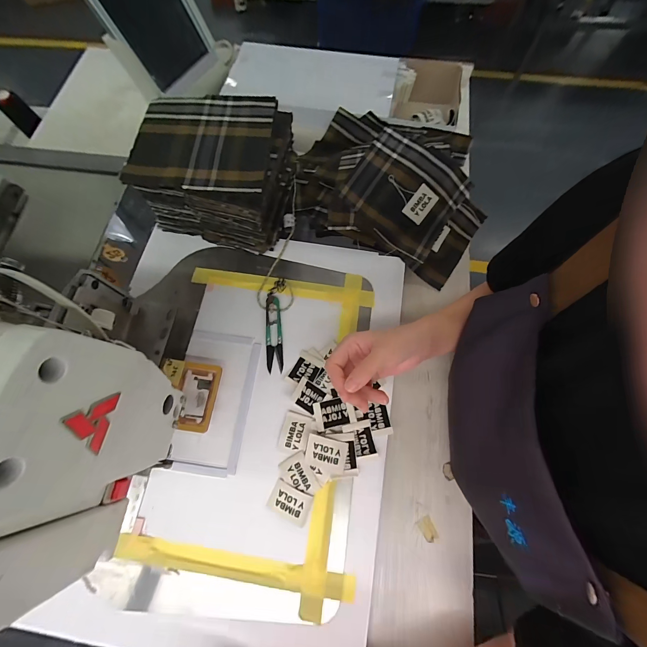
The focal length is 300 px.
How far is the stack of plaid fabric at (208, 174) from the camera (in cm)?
42.8
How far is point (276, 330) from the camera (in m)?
0.405
